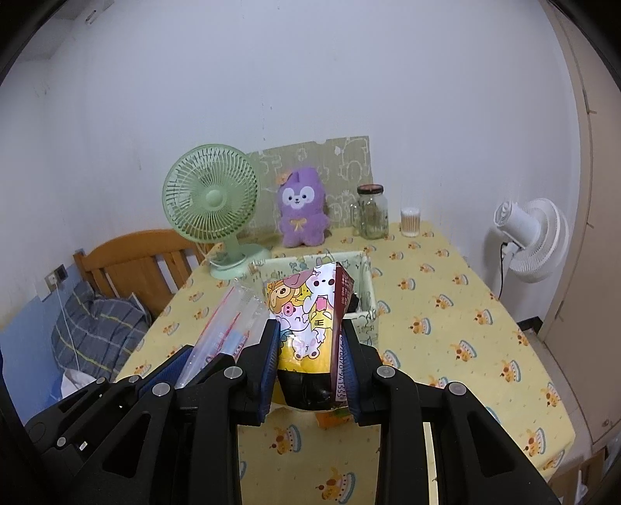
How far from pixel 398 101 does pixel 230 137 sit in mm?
516

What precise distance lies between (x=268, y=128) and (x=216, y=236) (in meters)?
0.36

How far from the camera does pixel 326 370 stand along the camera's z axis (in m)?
0.10

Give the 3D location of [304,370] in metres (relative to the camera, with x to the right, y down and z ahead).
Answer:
(-0.002, 0.047, 0.100)

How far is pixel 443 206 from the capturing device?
0.68m

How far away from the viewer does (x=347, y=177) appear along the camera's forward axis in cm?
67.3

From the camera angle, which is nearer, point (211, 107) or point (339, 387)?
point (339, 387)

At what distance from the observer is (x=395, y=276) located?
0.47 meters

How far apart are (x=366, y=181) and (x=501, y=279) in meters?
0.57

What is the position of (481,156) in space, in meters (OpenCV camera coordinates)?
(0.576, -0.366, 0.581)

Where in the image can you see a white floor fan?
[532,236]

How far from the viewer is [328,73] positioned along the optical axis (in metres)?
0.52

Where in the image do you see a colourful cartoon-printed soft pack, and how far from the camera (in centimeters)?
(307, 307), 11.4 centimeters

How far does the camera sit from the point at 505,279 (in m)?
0.62

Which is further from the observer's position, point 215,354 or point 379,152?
point 379,152

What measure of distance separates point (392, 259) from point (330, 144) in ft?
1.24

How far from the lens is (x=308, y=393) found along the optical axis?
0.322ft

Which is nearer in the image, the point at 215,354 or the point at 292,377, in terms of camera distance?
the point at 292,377

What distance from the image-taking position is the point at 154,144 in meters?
0.63
